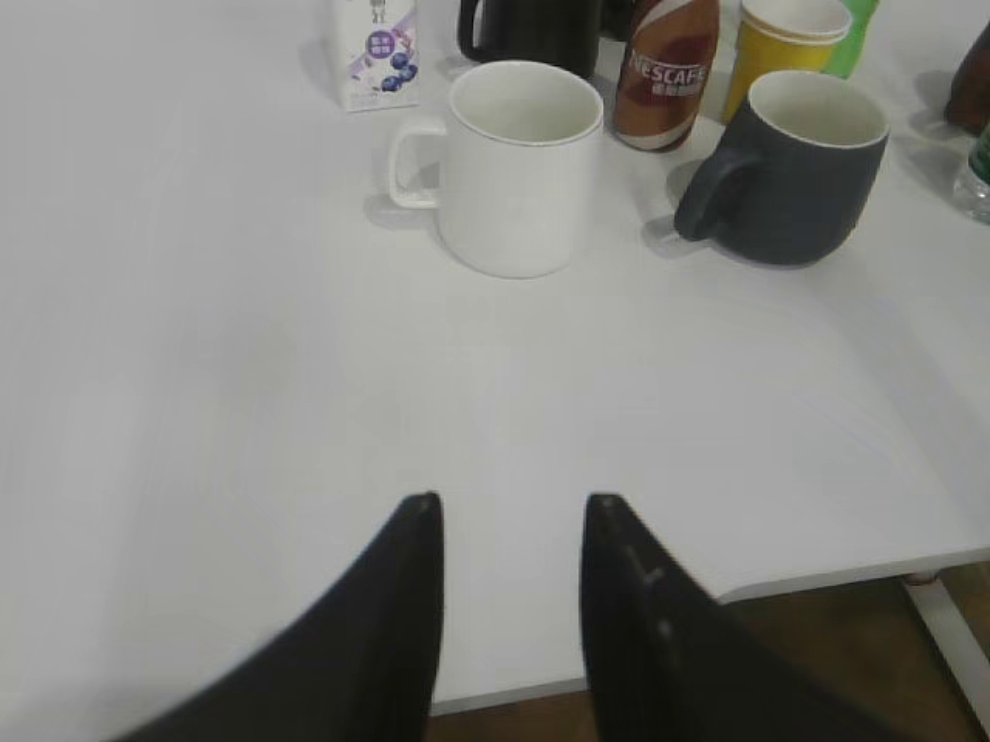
Gripper aimed at the white cup, within 2cm?
Answer:
nope
For a student exercise: find the displacement, in the gripper frame, from the fingertips to the bottle @ column 672, row 31. (Unit: centimeters)
Answer:
right 10.1cm, up 8.3cm, forward 39.7cm
Quick check: fingertips to the white cup, along the approach axis, how far in centimeters?
Answer:
about 34.0cm
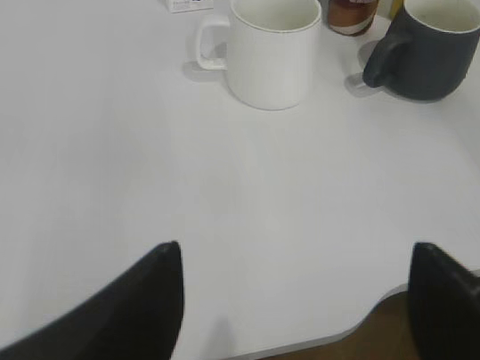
For a student exercise: find the displacement, in the gripper frame, from the fingertips to the white cup. (Unit: centimeters)
Answer:
left 1.6cm, up 4.1cm, forward 34.2cm
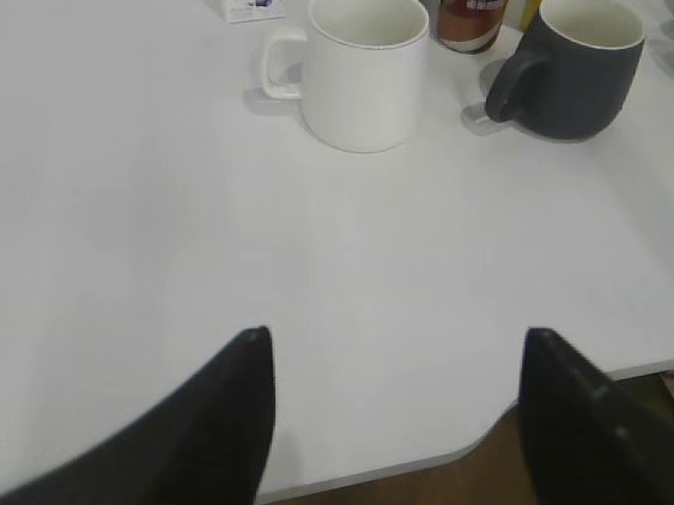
For a student exercise: find the displacement, in the gripper frame, from the fingertips to the white cup. (Unit: centimeters)
Answer:
left 1.9cm, up 1.0cm, forward 28.2cm
